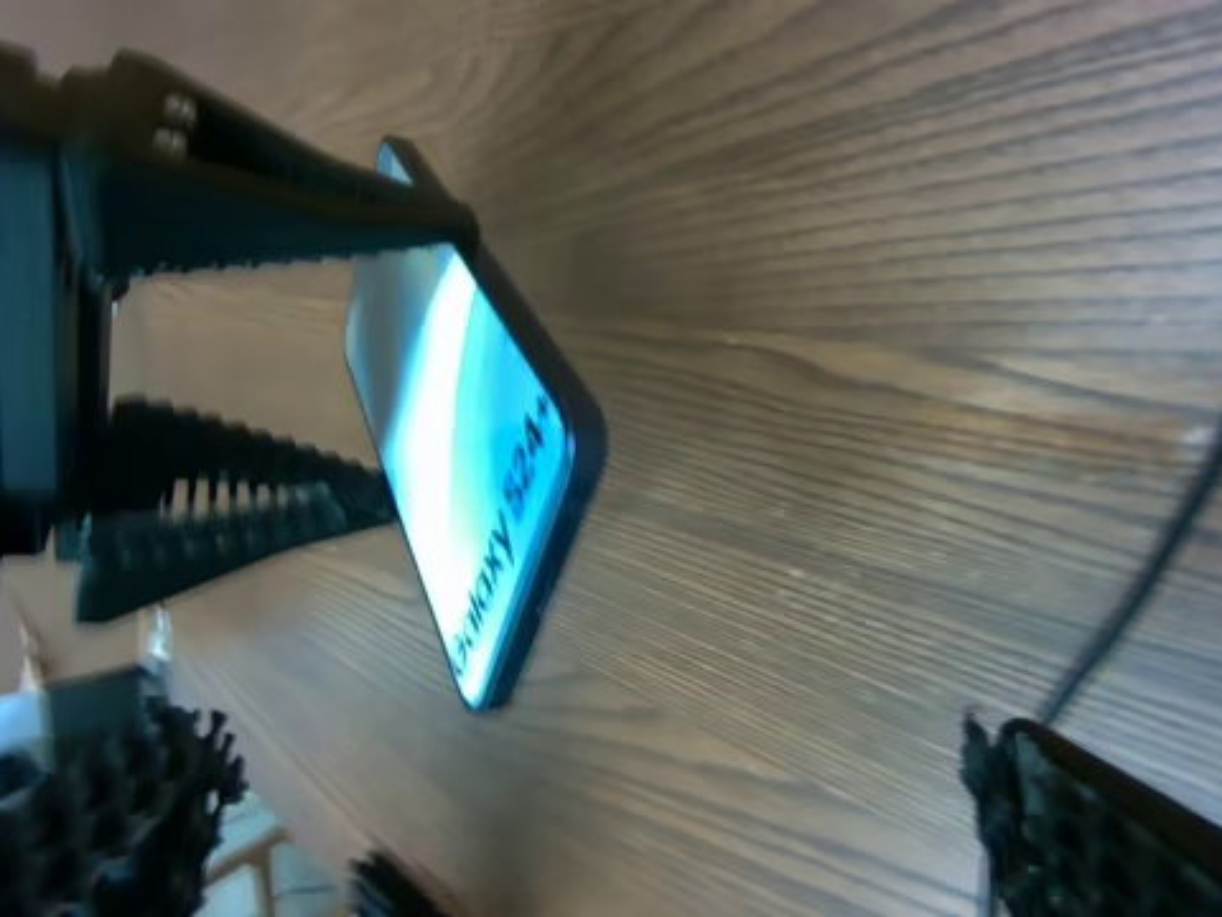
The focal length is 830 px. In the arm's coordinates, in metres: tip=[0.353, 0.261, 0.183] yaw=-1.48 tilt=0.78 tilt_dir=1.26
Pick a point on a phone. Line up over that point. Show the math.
Phone: pixel (477, 403)
Going straight down, the gripper lands at: (1069, 506)
Error right in the image ≈ -0.072 m
Error up in the image ≈ 0.034 m
Image right, in the arm's axes = (cos(yaw), sin(yaw)) = (cos(-1.48), sin(-1.48)) = (0.091, -0.996)
Image up, in the arm's axes = (-sin(yaw), cos(yaw)) = (0.996, 0.091)
Move = error right × image right + error up × image up = -0.072 × (0.091, -0.996) + 0.034 × (0.996, 0.091) = (0.027, 0.075) m
New position = tip + move = (0.353, 0.261) + (0.027, 0.075) = (0.380, 0.336) m
Distance to move = √(0.027² + 0.075²) = 0.080 m
Already lined up (within 0.02 m)? 0.080 ≥ 0.02, so no
